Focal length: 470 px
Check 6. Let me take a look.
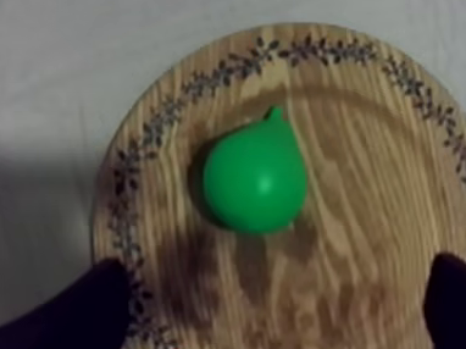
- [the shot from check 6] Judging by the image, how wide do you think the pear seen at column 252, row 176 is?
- approx. 73 millimeters
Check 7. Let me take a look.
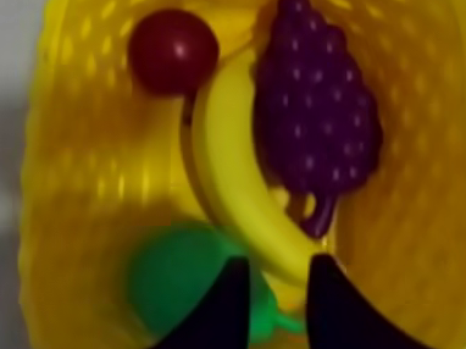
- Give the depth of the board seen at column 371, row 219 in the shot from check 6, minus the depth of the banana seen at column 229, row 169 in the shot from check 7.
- 107 millimeters
